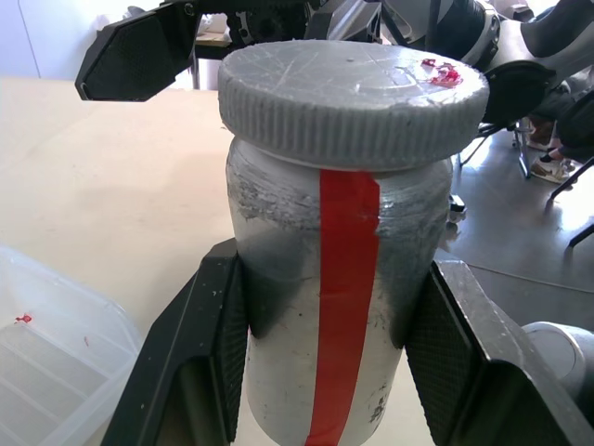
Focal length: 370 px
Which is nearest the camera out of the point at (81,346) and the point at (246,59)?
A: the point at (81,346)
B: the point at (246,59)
B
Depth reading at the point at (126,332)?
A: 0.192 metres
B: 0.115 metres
A
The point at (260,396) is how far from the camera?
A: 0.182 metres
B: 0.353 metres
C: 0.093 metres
C
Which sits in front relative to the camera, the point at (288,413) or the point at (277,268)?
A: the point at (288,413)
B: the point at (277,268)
B
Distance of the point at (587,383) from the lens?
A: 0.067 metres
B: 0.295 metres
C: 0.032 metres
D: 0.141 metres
B
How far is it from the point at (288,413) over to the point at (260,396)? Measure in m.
0.009 metres
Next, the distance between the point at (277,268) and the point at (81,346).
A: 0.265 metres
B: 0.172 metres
B
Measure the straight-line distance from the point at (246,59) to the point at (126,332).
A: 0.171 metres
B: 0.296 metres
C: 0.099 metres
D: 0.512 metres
A
